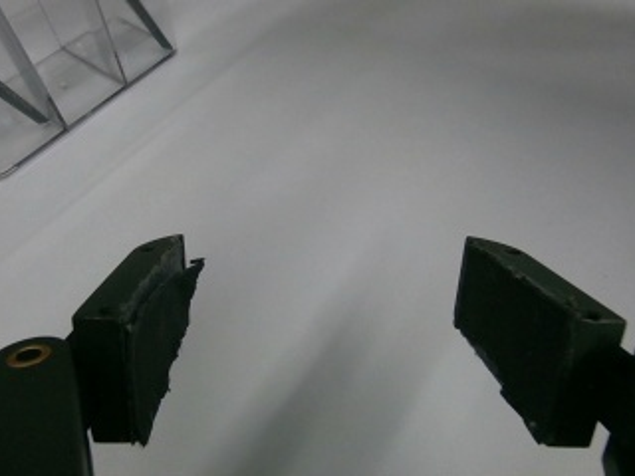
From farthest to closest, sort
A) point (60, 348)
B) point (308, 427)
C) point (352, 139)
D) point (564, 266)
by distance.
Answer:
point (352, 139) → point (564, 266) → point (308, 427) → point (60, 348)

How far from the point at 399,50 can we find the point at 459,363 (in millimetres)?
186

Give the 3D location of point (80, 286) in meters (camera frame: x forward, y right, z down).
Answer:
(0.168, -0.097, 0.020)

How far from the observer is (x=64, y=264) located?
172 millimetres

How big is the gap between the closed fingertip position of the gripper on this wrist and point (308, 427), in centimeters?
6.9

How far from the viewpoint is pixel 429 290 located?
18.0 cm

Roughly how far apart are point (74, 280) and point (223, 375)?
0.245 feet

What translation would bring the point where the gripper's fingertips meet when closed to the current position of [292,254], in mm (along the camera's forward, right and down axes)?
(70, -13, 1)

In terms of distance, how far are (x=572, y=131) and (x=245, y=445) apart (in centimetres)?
22.2

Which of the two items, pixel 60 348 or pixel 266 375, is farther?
pixel 266 375

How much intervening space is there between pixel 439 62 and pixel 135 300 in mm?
241

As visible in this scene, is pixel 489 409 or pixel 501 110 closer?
pixel 489 409

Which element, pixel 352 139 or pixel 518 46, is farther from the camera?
pixel 518 46

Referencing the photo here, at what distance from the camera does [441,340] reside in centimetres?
16.9

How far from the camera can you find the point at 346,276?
180 mm

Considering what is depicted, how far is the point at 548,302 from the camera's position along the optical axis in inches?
2.90

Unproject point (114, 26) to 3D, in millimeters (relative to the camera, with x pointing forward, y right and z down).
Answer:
(250, -123, -128)

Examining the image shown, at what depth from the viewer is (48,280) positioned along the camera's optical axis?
0.551 ft

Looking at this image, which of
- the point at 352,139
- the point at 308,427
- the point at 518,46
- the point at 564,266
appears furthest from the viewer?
the point at 518,46

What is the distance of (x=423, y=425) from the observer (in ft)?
0.50

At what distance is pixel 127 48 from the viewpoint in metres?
0.24

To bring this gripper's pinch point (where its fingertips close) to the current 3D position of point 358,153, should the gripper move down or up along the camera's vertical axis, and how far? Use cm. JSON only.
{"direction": "up", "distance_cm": 4.8}

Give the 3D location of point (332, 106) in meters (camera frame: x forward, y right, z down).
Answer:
(0.232, 0.008, -0.071)

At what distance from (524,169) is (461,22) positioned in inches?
4.76

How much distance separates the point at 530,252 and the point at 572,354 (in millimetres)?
136

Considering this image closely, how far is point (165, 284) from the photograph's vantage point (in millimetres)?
81

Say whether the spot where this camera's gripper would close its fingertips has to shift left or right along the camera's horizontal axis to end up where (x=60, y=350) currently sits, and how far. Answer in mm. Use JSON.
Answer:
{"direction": "left", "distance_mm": 41}
